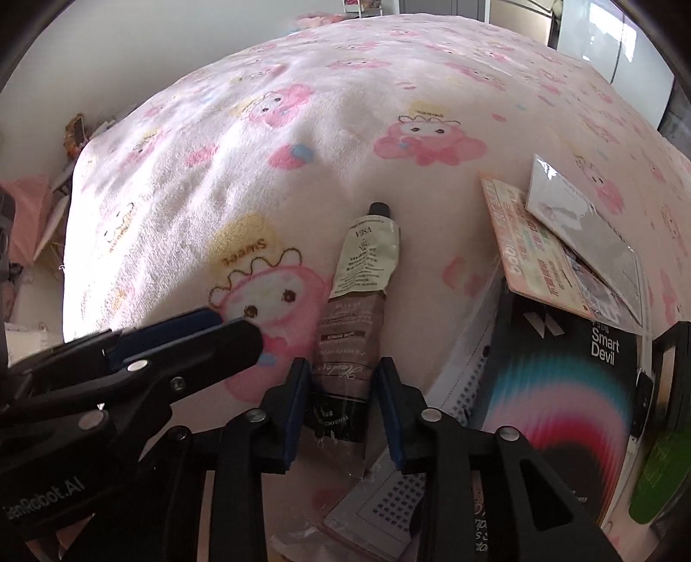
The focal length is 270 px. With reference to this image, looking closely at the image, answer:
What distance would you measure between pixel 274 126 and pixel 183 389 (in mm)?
209

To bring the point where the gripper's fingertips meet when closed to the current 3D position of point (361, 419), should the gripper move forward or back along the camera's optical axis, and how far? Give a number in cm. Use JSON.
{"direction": "back", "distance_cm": 3.5}

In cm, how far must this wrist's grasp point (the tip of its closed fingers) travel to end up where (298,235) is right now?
7.6

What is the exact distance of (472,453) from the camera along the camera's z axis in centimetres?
6.2

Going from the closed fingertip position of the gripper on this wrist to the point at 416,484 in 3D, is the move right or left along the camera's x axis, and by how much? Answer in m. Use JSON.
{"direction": "right", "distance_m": 0.029}

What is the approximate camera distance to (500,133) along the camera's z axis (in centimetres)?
16.7

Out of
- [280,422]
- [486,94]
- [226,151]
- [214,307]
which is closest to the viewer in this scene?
[280,422]

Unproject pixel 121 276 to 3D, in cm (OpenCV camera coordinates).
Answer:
(-15.3, -1.3, 13.8)

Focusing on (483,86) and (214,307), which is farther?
(483,86)

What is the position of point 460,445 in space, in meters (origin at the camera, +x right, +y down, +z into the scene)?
(0.033, 0.042, 0.061)

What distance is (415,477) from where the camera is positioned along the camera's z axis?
86 millimetres

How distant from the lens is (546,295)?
0.266 feet

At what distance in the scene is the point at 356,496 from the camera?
8.5 cm

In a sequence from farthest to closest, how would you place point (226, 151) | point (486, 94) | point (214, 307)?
point (486, 94) → point (226, 151) → point (214, 307)

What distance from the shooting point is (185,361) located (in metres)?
0.072

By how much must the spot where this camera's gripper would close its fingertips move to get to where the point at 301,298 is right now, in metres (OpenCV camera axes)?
(-0.021, -0.035, 0.002)

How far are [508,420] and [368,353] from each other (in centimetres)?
6.2

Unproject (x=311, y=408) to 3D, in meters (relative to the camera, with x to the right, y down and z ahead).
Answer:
(-0.013, 0.047, 0.104)

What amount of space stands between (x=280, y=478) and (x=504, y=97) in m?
0.400

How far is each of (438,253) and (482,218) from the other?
0.039 meters

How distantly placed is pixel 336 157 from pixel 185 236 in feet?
0.379

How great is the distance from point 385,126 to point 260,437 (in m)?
0.223

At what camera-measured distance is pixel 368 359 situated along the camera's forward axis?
0.341 feet

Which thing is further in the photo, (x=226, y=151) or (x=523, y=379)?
(x=226, y=151)

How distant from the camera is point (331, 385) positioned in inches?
4.06

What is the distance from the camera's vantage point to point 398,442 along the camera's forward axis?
70 mm

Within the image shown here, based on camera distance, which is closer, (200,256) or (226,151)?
(200,256)
